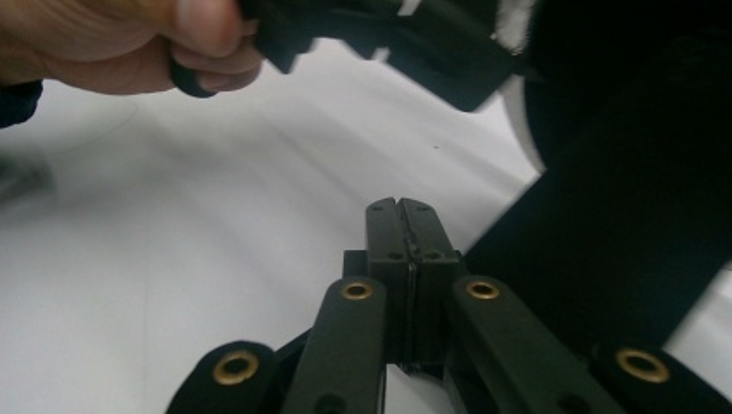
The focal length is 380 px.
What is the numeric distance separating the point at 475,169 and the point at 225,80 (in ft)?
0.460

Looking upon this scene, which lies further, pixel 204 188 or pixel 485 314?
pixel 204 188

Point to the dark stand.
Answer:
(622,214)

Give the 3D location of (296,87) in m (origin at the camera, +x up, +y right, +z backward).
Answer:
(0.087, -0.050, -0.271)

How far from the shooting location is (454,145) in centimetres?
23.0

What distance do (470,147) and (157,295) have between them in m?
0.184

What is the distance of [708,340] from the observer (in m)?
0.150

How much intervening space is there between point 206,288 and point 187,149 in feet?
0.328

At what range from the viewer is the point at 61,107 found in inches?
9.75

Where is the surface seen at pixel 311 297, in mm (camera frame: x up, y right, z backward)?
(-39, -23, -162)

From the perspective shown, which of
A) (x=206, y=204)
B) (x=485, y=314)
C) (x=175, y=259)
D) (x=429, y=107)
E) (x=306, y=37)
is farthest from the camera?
(x=429, y=107)

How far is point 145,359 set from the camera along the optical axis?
0.471 feet

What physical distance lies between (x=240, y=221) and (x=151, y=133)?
0.325 ft

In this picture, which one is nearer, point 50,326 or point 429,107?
point 50,326

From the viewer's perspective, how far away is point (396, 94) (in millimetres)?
267

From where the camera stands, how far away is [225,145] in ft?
0.746

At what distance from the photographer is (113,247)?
177mm

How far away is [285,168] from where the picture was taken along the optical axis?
216 mm
